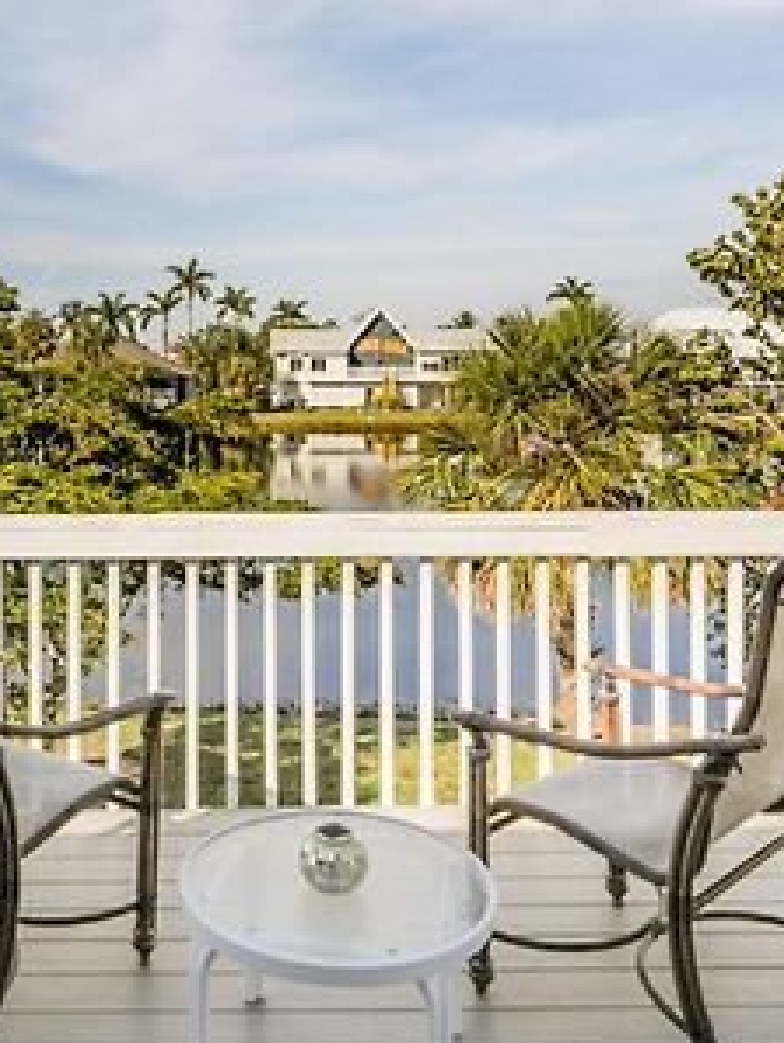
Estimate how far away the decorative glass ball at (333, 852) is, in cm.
196.8
